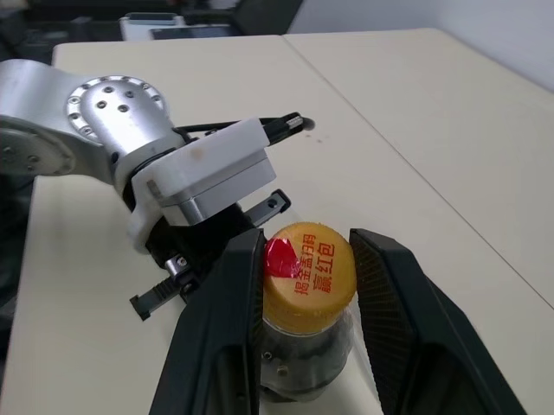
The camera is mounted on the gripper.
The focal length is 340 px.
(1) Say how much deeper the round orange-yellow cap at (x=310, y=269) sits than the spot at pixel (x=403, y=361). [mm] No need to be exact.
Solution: 25 mm
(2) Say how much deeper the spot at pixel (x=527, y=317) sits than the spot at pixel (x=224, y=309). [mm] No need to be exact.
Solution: 197 mm
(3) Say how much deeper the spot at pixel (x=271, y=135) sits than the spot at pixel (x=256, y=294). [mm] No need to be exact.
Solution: 82 mm
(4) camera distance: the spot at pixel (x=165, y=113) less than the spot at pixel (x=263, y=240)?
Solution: nope
